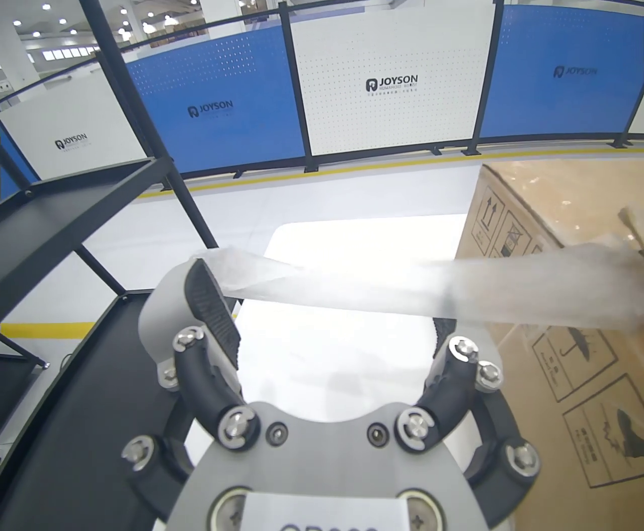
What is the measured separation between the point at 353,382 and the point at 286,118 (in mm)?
2207

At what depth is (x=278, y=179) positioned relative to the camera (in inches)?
84.77

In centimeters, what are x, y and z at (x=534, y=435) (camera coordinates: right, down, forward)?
(12.6, 10.3, 13.4)

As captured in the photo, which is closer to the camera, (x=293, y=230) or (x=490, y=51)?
(x=293, y=230)

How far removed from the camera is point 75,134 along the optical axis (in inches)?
73.23

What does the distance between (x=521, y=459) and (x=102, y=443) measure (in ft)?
2.012

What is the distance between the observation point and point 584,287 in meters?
0.098

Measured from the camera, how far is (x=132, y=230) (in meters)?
1.764

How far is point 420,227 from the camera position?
41.0 cm

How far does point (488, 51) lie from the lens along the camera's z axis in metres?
1.645

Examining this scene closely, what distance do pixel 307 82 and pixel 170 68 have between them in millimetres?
1037

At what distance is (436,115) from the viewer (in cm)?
196.0

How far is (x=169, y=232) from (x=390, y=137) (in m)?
1.946

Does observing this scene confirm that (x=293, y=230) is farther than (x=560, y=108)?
No

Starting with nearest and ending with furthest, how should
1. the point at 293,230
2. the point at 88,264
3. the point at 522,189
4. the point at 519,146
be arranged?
the point at 522,189 → the point at 293,230 → the point at 88,264 → the point at 519,146

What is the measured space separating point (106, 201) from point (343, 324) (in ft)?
1.125

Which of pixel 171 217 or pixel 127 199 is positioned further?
pixel 171 217

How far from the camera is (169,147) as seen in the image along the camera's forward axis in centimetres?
206.0

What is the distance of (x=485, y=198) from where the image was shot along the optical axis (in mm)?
193

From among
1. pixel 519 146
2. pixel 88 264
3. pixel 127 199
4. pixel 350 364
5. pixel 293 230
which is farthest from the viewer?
pixel 519 146

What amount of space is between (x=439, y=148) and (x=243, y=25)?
1.818 m

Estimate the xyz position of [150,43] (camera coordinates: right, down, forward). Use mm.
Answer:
(-1313, -1664, 1639)

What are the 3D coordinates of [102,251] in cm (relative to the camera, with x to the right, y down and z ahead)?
(-155.2, -9.9, 159.3)
